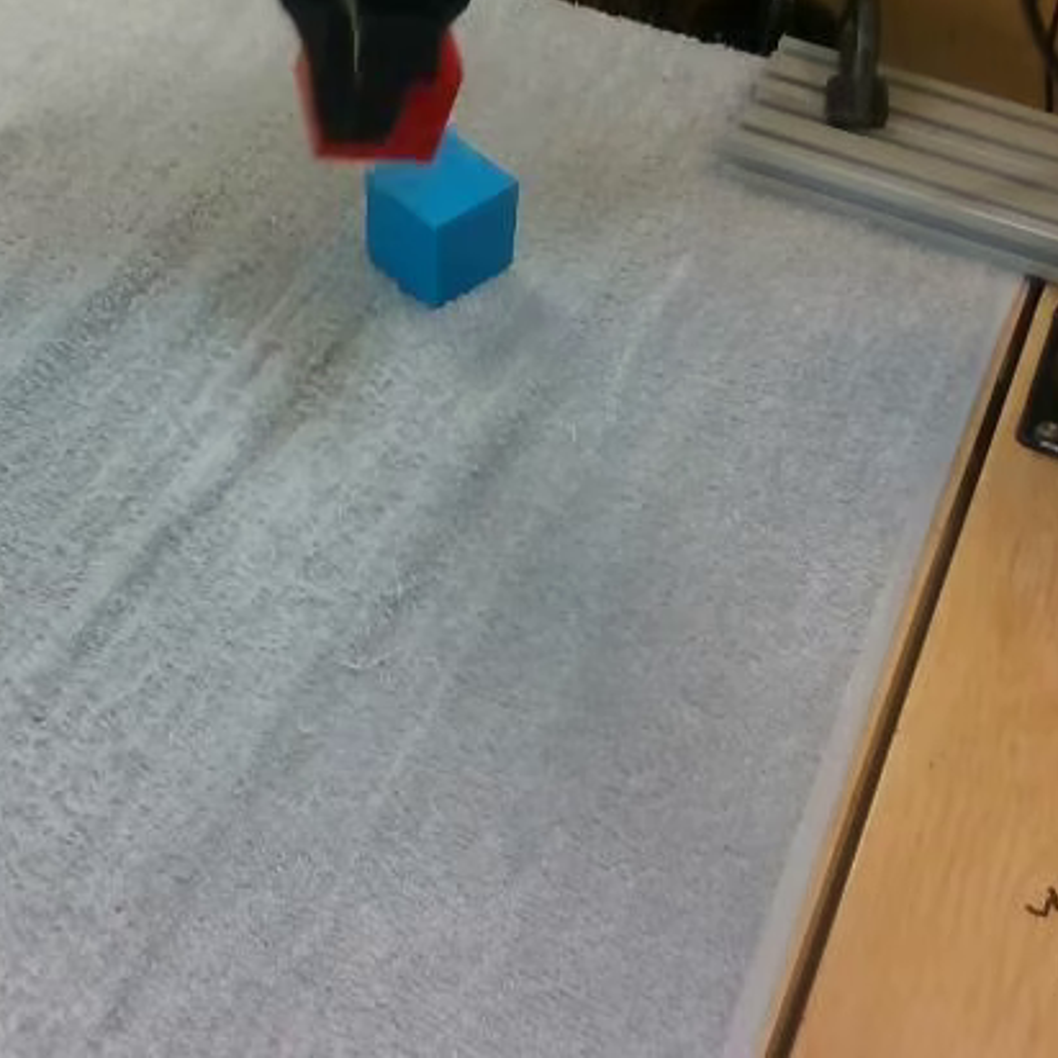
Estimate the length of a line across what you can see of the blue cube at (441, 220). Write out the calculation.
Actual span: about 5.8 cm
Opposite edges: (371, 253), (518, 184)
Span in the image = sqrt((518 - 371)^2 + (253 - 184)^2) = 162 px
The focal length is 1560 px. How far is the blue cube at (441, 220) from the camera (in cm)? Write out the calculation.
Depth = focal length * actual span / span in the image = 1560 * 5.8 / 162 = 55.9 cm
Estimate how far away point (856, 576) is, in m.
0.48
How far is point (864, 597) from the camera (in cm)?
47.4
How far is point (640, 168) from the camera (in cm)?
61.0
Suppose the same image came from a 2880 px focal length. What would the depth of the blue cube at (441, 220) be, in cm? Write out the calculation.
Depth = focal length * actual span / span in the image = 2880 * 5.8 / 162 = 103.1 cm
